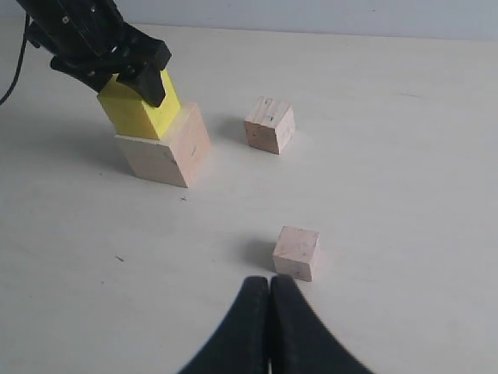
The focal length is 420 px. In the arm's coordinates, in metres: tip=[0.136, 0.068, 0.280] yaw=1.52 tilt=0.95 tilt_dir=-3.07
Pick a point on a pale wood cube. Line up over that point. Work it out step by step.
Pale wood cube: pixel (270, 125)
Where the gripper would land: below the image
Gap right in the image: about -0.035 m
Gap up in the image: about 0.328 m
Image right, in the arm's axes = (cos(yaw), sin(yaw)) = (cos(1.52), sin(1.52)) = (0.051, 0.999)
Image up, in the arm's axes = (-sin(yaw), cos(yaw)) = (-0.999, 0.051)
Move = gap right * image right + gap up * image up = -0.035 * (0.051, 0.999) + 0.328 * (-0.999, 0.051) = (-0.329, -0.018) m
Goal = tip + move = (0.136, 0.068) + (-0.329, -0.018) = (-0.193, 0.050) m
Distance to move = sqrt((-0.329)^2 + (-0.018)^2) = 0.329 m
Lined up already (within 0.02 m)? 0.329 >= 0.02, so no
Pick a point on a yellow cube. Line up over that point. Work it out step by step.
Yellow cube: pixel (136, 119)
Where the gripper would land: below the image
Gap right in the image: about -0.181 m
Gap up in the image: about 0.298 m
Image right, in the arm's axes = (cos(yaw), sin(yaw)) = (cos(1.52), sin(1.52)) = (0.051, 0.999)
Image up, in the arm's axes = (-sin(yaw), cos(yaw)) = (-0.999, 0.051)
Move = gap right * image right + gap up * image up = -0.181 * (0.051, 0.999) + 0.298 * (-0.999, 0.051) = (-0.307, -0.166) m
Goal = tip + move = (0.136, 0.068) + (-0.307, -0.166) = (-0.171, -0.098) m
Distance to move = sqrt((-0.307)^2 + (-0.166)^2) = 0.349 m
Lined up already (within 0.02 m)? 0.349 >= 0.02, so no
